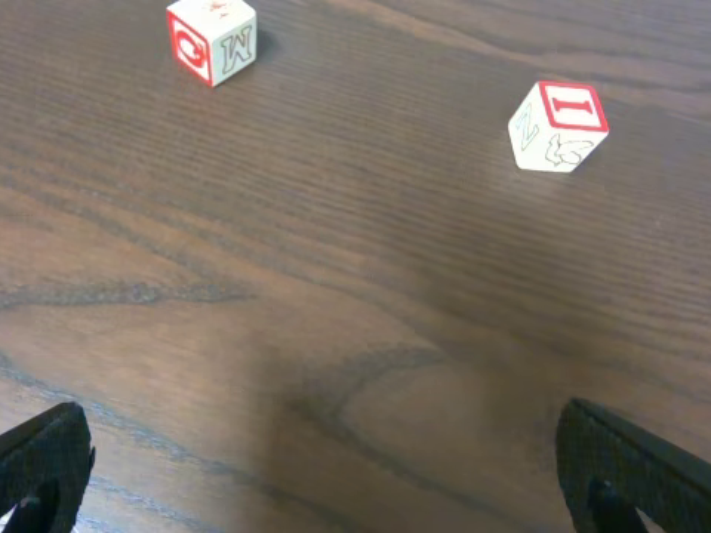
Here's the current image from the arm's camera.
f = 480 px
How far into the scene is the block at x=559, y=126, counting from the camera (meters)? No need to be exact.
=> 0.21 m
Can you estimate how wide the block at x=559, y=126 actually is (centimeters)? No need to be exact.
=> 5 cm
